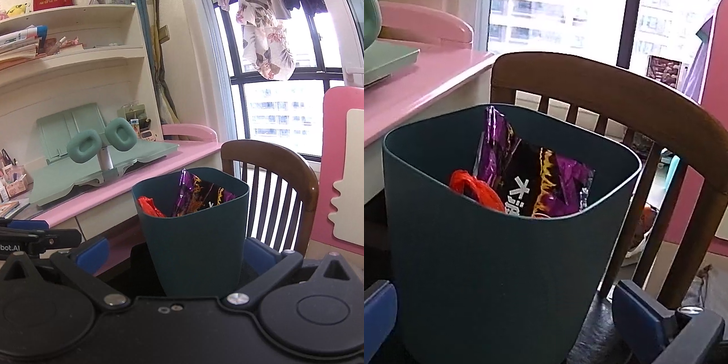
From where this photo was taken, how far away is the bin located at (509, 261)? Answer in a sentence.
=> From the viewpoint of this photo, the bin located at (509, 261) is 0.337 m away.
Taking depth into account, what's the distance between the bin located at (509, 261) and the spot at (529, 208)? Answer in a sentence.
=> A string stretched from the bin located at (509, 261) to the spot at (529, 208) would measure 0.187 m.
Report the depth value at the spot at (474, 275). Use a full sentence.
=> The distance between the camera and the spot at (474, 275) comes out to 0.357 m.
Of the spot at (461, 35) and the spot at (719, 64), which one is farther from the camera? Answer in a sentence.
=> As for the spot at (719, 64) and the spot at (461, 35), the farther away is the spot at (461, 35).
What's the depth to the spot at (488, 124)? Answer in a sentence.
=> The camera is separated from the spot at (488, 124) by 0.448 m.
